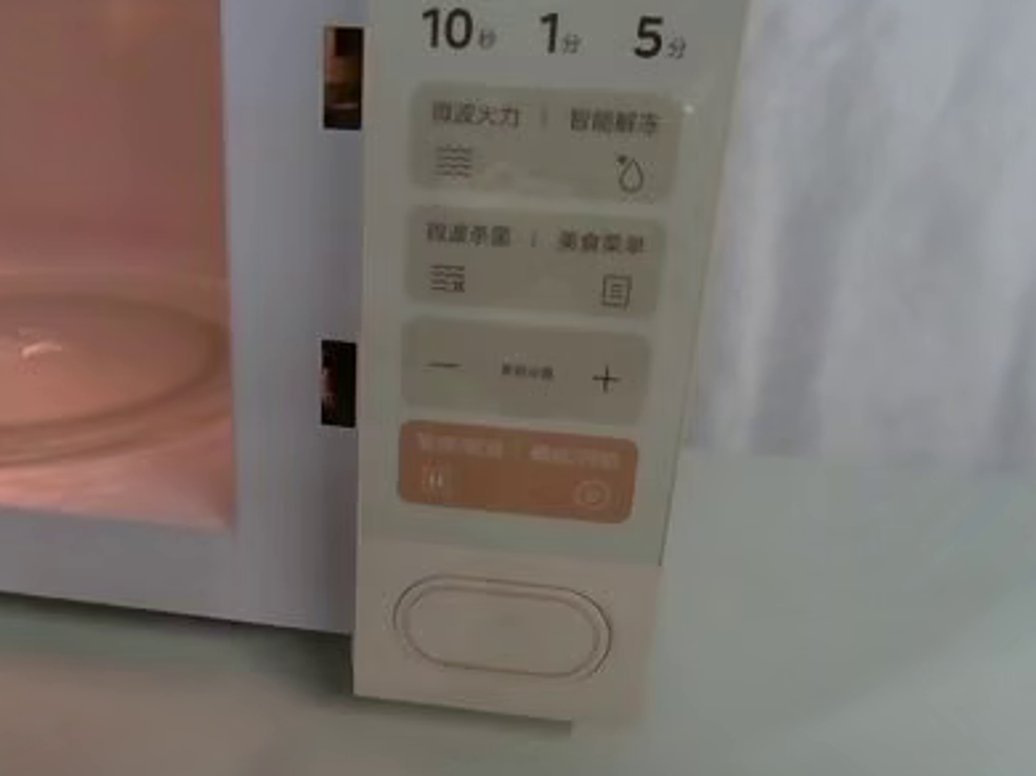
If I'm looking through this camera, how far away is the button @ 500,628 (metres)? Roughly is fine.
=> 0.28 metres
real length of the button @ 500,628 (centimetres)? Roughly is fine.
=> 6 centimetres
